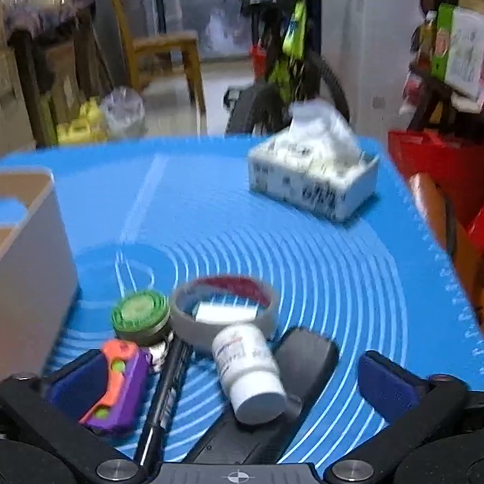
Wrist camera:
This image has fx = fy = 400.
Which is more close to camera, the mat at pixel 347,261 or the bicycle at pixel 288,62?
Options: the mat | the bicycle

the mat

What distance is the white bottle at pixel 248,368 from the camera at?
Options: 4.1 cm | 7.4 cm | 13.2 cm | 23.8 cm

23.8 cm

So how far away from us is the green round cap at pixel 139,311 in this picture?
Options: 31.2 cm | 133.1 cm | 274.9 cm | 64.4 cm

31.2 cm

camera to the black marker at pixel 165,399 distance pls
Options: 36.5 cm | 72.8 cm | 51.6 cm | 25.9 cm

25.9 cm

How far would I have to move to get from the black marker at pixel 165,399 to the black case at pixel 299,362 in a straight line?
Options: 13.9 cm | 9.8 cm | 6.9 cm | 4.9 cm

9.8 cm

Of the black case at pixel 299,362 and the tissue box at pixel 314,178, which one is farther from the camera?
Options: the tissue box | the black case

the tissue box

